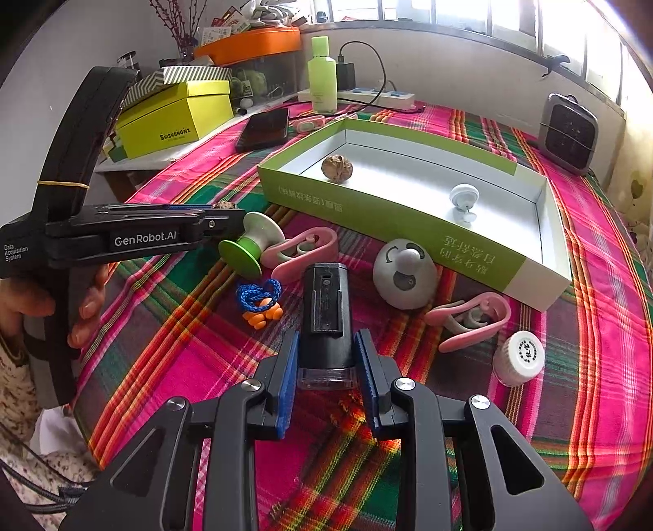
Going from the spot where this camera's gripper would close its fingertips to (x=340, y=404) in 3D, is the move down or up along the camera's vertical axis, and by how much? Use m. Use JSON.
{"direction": "down", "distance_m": 0.025}

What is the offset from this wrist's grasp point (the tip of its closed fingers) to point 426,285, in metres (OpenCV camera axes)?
(0.055, -0.030, 0.002)

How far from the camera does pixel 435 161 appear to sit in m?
0.234

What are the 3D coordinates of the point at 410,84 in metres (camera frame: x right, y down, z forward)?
(0.222, -0.490, 0.485)

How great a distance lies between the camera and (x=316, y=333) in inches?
4.36

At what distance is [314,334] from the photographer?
111mm

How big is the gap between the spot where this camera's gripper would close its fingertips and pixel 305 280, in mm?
36

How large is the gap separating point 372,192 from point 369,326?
0.126 m

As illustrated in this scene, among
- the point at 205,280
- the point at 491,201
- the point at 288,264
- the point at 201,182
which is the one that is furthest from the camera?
the point at 201,182

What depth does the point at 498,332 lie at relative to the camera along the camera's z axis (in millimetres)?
120

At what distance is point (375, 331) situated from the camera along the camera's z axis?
13.2 centimetres

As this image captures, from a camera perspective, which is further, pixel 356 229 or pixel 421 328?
pixel 356 229

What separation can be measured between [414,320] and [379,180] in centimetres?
14.4

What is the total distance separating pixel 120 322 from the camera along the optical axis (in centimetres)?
14.8

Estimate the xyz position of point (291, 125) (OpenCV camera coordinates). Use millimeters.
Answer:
(-53, -240, 353)

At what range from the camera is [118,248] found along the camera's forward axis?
8.2 cm

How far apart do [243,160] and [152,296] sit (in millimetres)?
206

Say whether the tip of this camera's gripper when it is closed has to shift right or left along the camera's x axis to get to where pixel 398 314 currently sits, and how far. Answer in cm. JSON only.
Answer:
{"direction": "right", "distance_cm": 4.1}

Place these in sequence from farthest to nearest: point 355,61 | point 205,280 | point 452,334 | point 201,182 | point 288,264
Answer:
1. point 355,61
2. point 201,182
3. point 205,280
4. point 288,264
5. point 452,334

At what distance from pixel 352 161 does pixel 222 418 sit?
0.256m

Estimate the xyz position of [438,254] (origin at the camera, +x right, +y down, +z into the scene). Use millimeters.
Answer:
(72, -13, 147)

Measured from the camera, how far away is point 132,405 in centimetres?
10.7

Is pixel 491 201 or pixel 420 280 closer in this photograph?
pixel 420 280

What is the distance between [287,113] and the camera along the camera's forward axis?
0.366 metres

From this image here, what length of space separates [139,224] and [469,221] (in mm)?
221

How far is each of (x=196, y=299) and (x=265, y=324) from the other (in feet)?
0.197

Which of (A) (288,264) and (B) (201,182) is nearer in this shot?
(A) (288,264)
